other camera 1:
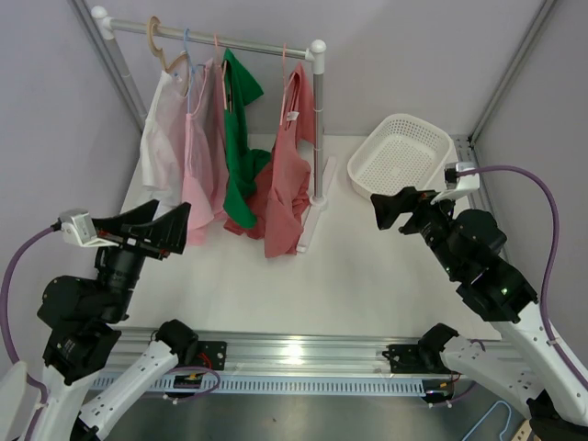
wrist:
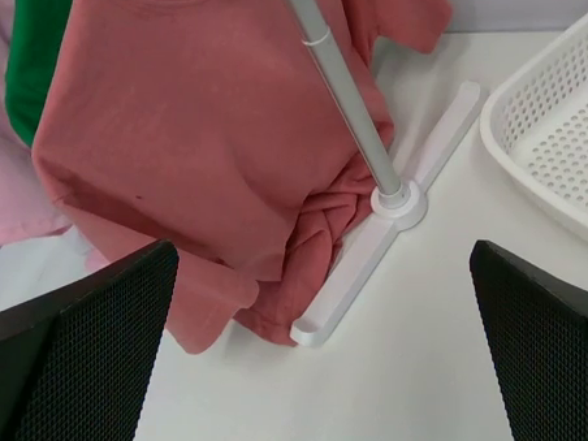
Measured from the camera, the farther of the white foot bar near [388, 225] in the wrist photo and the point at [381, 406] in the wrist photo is the white foot bar near [388, 225] in the wrist photo.
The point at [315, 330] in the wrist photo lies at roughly 52 centimetres from the camera.
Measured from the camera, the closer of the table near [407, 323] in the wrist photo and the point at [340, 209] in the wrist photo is the table near [407, 323] in the wrist photo.
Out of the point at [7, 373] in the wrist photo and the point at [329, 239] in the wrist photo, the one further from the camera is the point at [329, 239] in the wrist photo.
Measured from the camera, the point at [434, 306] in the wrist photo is 50 centimetres away.
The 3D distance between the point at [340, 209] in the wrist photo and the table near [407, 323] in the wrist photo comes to 15 centimetres.
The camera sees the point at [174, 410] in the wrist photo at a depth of 56 centimetres.
